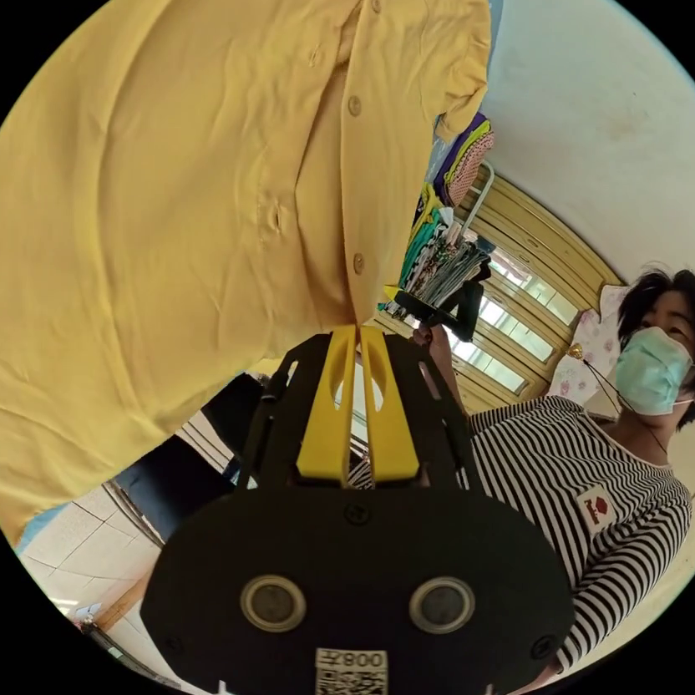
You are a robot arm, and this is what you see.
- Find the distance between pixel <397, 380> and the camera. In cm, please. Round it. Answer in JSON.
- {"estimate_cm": 9}
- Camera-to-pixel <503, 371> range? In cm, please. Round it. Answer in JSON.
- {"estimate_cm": 160}
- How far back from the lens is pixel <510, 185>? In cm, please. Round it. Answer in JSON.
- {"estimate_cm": 100}
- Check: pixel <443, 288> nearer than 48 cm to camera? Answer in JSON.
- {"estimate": false}
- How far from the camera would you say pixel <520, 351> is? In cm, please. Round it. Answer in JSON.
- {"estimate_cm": 149}
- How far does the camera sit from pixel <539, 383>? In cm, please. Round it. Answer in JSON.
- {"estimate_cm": 151}
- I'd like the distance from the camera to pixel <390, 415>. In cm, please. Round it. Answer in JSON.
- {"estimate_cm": 8}
